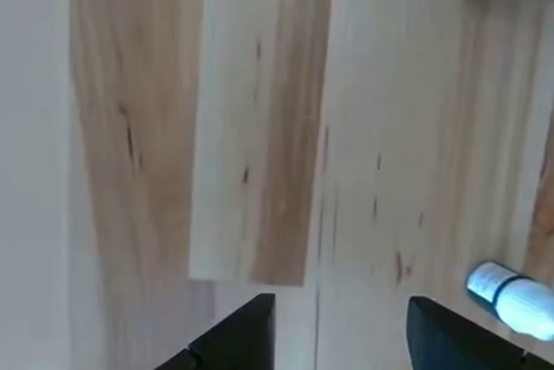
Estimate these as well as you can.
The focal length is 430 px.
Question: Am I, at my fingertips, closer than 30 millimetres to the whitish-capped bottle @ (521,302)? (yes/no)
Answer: no

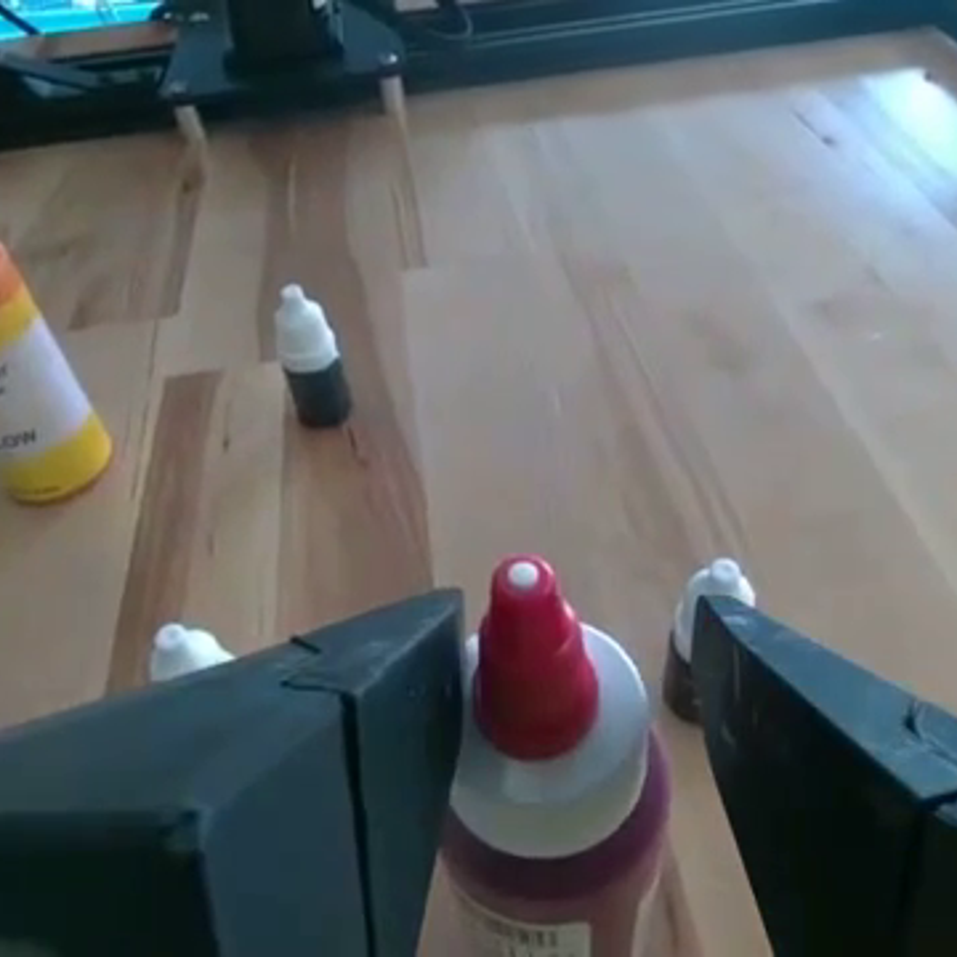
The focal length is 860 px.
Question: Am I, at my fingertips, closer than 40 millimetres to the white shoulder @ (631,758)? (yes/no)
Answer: yes

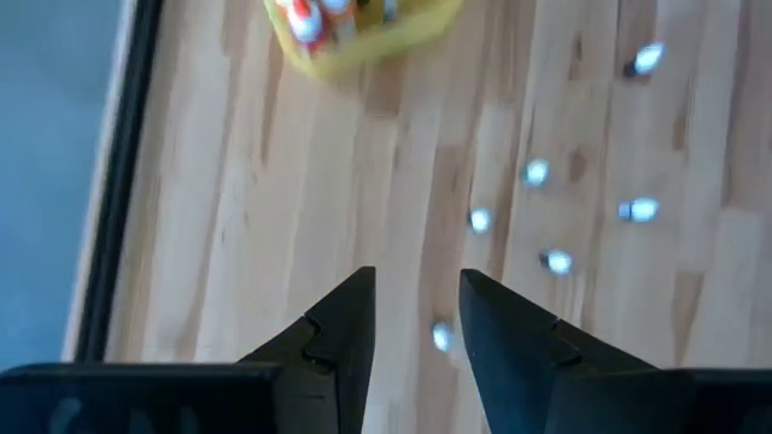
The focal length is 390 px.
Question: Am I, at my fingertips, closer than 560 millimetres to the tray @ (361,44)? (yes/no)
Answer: yes

